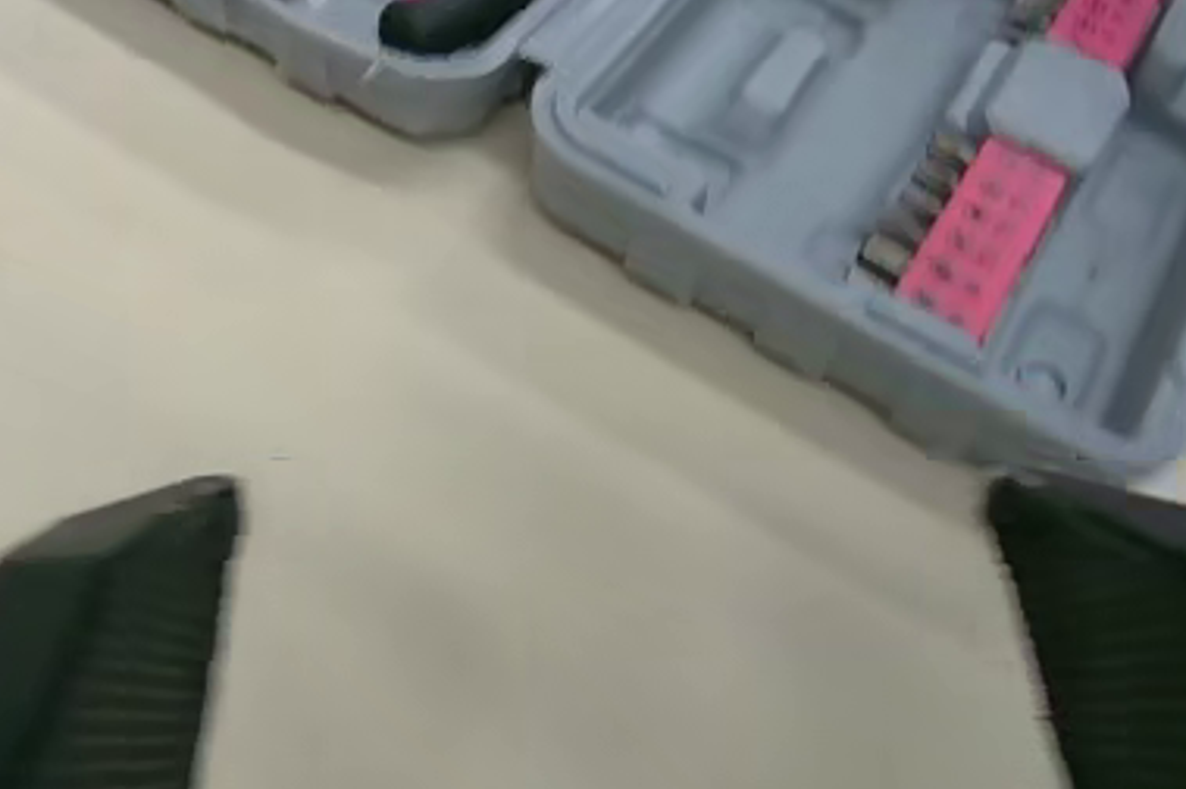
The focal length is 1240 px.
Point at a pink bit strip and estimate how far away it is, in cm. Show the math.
Pixel: (968, 267)
Edge pixels: (944, 213), (1029, 260)
Apparent span = √((1029 − 944)² + (260 − 213)²) = 97 px
Real span ≈ 1.6 cm
Depth = focal length × real span / apparent span = 1240 × 1.6 / 97 = 20.5 cm
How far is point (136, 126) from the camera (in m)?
0.22
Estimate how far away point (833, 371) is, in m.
0.20
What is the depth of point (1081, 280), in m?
0.21
